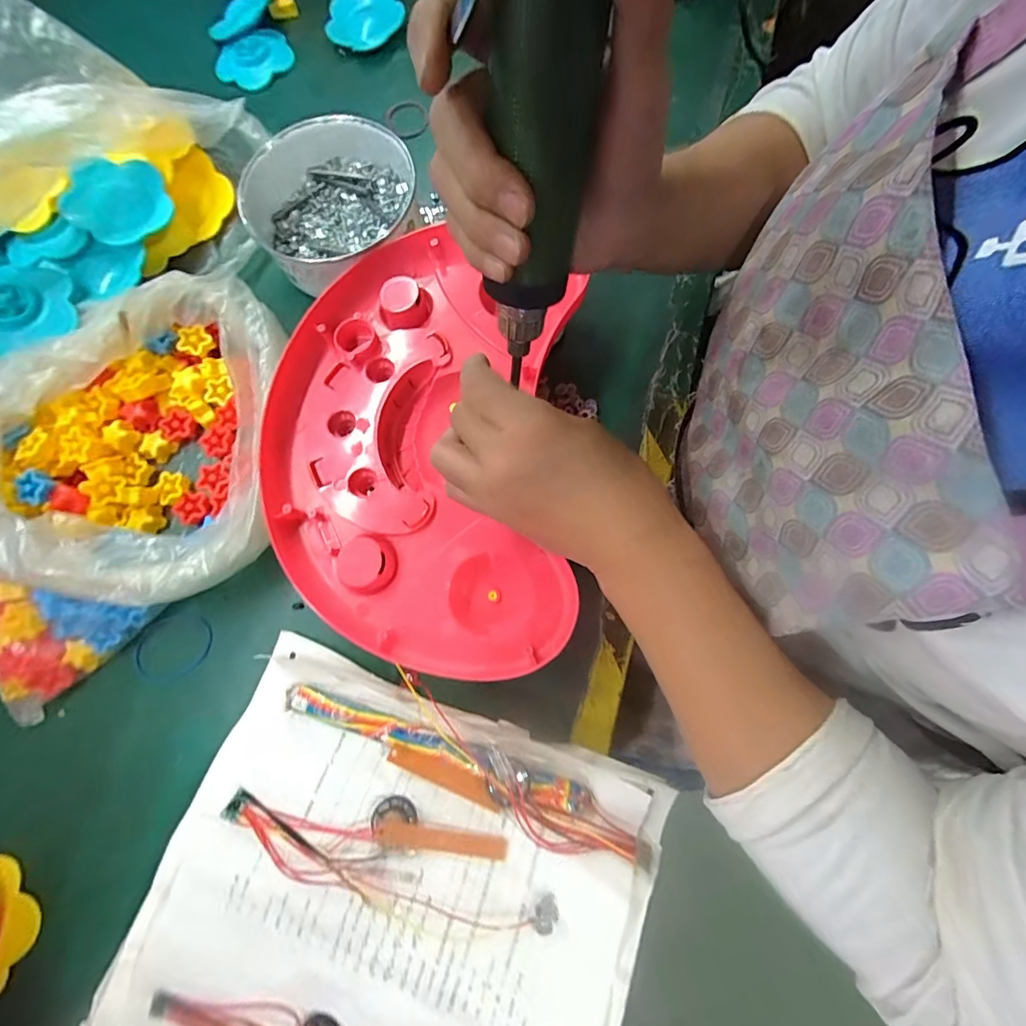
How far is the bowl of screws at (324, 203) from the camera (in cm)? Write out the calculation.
Edges: (259, 245), (399, 137)
Real size ≈ 15.1 cm
Size in pixels = √((399 - 259)² + (245 - 137)²) = 177 px
Focal length ≈ 470 px
Depth = focal length · real size / size in pixels = 470 · 15.1 / 177 = 40.1 cm
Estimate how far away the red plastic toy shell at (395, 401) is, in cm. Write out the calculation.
Edges: (378, 247), (509, 680)
Real size ≈ 33.8 cm
Size in pixels = √((509 - 378)² + (680 - 247)²) = 452 px
Depth = focal length · real size / size in pixels = 470 · 33.8 / 452 = 35.1 cm
